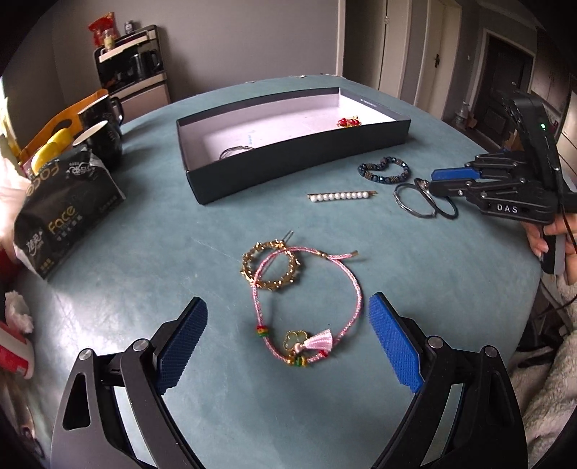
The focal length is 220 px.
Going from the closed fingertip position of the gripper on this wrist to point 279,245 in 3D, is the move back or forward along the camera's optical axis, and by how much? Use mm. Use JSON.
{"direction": "forward", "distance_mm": 32}

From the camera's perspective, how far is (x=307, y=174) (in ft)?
0.74

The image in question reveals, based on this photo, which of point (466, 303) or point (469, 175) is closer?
point (466, 303)

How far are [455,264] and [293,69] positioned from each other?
170.8 cm

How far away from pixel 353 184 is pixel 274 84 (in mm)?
477

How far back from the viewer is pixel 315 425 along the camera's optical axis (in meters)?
0.09

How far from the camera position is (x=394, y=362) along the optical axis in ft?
0.24

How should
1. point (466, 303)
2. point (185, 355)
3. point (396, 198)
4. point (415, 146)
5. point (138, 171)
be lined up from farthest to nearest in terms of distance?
point (415, 146) → point (138, 171) → point (396, 198) → point (466, 303) → point (185, 355)

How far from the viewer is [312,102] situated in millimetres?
341

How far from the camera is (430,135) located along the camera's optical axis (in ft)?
1.03

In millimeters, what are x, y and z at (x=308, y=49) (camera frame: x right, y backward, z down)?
(146, -1194, -1400)

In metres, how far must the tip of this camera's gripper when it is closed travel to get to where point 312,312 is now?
0.02

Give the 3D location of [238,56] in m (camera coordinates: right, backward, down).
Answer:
(-0.323, -1.060, -1.195)

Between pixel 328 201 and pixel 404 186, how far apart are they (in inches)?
3.67

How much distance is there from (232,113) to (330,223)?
24.5 cm

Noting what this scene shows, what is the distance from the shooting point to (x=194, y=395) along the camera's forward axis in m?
0.10

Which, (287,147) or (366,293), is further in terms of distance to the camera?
(287,147)

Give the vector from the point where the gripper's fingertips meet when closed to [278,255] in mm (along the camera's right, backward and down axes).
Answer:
(-7, -33, -23)

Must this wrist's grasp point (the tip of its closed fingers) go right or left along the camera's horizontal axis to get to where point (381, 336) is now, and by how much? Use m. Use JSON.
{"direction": "right", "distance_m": 0.045}

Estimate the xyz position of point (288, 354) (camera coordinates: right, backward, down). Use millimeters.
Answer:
(0, -119, 68)

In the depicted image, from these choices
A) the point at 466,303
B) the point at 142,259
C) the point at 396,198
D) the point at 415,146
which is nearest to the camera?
the point at 466,303

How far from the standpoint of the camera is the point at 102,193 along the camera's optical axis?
0.598 ft

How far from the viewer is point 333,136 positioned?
21.3 cm

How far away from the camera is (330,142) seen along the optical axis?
0.22 meters

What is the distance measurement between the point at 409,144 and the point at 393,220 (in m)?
0.18

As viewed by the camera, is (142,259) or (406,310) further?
(142,259)

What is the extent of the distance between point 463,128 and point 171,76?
12.617ft
